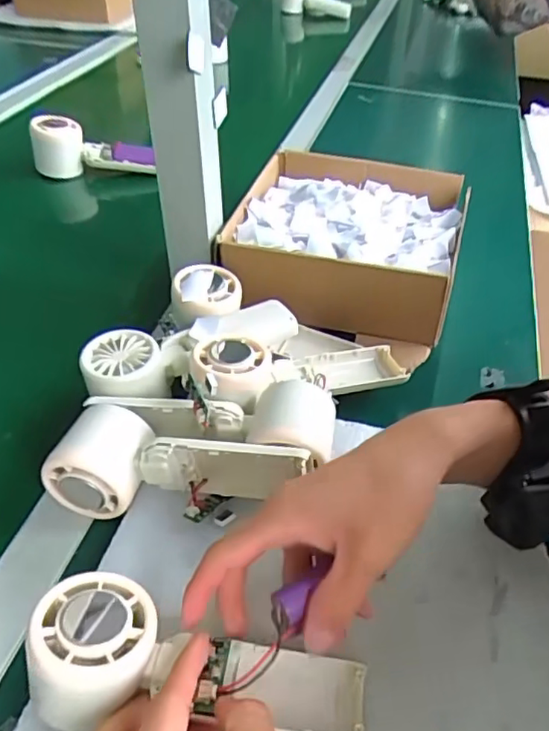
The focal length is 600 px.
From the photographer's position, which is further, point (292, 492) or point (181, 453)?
point (181, 453)

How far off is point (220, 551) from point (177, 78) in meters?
0.33

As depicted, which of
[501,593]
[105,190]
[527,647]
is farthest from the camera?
[105,190]

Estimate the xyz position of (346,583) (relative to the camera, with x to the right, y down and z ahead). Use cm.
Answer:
(3.4, 10.4, 27.3)

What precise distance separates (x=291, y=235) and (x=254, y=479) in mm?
243

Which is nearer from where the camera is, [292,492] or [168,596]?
[292,492]

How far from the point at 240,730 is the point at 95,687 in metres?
0.07

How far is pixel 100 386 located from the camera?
0.42m

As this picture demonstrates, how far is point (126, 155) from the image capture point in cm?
76.6

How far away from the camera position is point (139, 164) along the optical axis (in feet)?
2.53

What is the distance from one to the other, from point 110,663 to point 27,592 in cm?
12.2

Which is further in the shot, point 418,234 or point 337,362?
point 418,234

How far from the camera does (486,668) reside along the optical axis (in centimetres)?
30.2

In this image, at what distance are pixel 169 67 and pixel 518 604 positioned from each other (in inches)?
16.67

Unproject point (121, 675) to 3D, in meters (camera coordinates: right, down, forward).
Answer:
(-0.068, 0.138, 0.257)

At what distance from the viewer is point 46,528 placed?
384 millimetres

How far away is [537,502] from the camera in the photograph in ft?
1.03

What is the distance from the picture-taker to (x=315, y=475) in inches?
11.82

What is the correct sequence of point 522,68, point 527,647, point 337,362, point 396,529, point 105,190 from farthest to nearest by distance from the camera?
point 522,68
point 105,190
point 337,362
point 527,647
point 396,529

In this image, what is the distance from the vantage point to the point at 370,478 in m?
0.28

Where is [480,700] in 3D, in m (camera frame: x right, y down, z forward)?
(0.107, 0.175, 0.289)

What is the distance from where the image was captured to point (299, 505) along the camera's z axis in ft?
0.93

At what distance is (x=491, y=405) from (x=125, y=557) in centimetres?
23.5
